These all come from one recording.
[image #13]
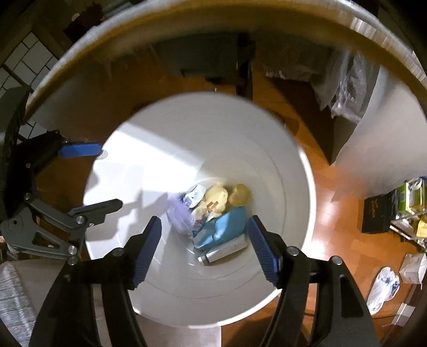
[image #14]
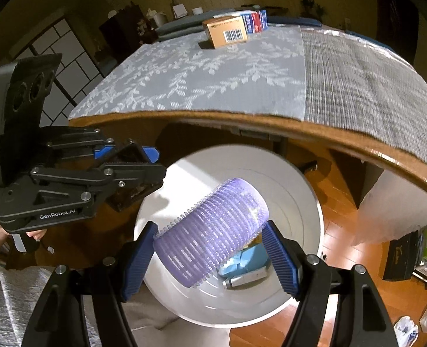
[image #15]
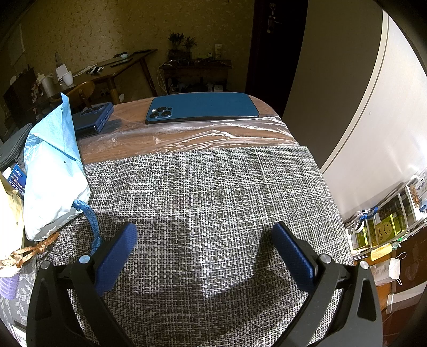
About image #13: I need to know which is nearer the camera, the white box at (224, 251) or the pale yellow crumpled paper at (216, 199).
the white box
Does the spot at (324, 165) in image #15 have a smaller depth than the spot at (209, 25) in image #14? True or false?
false
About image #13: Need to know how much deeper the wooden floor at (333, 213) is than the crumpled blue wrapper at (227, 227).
40.5 cm
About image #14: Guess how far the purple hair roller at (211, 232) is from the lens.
9.1 cm
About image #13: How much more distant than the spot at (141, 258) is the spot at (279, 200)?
10.7 cm
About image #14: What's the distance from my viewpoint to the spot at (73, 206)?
7.9 cm
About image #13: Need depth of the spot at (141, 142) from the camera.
22.5 cm
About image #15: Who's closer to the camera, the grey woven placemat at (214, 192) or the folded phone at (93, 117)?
the grey woven placemat
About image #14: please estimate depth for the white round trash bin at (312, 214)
20.5 cm
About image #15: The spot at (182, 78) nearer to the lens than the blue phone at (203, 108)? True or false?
false
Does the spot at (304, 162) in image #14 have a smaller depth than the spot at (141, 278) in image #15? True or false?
false
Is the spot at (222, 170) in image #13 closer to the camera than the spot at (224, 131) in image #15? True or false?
false
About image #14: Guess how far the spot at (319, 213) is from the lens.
19.1 cm
